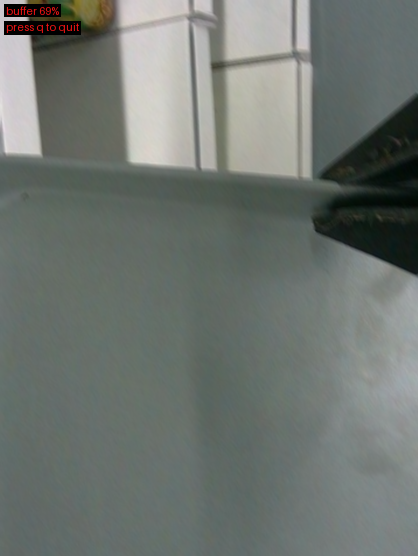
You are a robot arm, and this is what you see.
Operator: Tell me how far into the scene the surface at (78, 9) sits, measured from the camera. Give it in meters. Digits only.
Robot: 0.565
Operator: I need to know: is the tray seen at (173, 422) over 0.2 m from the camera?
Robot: No
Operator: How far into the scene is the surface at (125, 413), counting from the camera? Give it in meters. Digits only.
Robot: 0.132
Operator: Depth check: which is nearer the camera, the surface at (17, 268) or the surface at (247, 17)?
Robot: surface at (17, 268)
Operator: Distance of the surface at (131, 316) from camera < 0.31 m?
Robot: Yes
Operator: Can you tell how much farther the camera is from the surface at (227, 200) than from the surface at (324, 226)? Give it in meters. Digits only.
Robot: 0.023
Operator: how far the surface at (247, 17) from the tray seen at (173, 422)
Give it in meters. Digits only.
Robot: 0.792
